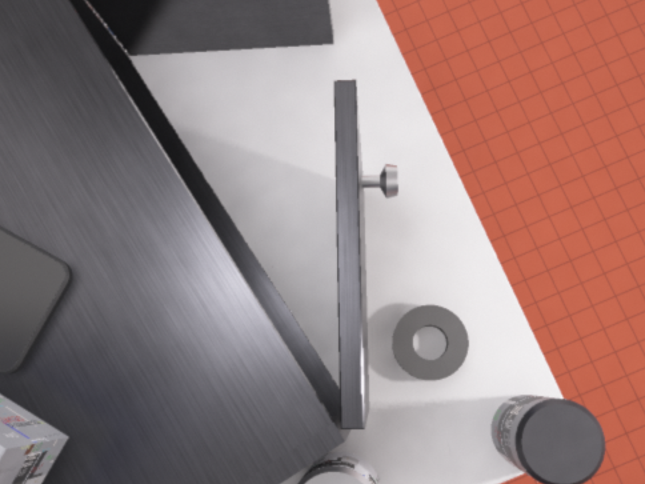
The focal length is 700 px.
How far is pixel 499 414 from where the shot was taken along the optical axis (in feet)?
2.005

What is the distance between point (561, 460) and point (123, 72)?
0.546 meters

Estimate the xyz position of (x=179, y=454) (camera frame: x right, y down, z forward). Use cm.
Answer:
(-8.3, 12.2, 39.8)

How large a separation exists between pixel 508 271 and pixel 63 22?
99.9 cm

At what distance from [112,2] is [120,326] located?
13.51 inches

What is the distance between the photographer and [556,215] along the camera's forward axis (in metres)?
1.305

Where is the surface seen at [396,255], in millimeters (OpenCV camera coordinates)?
(71, 13, 671)

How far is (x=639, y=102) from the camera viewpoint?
1.334 meters

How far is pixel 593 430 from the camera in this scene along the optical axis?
1.676ft

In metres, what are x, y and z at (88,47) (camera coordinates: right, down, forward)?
(-0.150, -0.124, 0.452)

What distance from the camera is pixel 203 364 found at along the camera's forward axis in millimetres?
407

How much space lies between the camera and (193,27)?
2.210 feet

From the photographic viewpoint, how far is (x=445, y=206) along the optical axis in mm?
676

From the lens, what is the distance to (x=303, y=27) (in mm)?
678

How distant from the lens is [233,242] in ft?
2.208
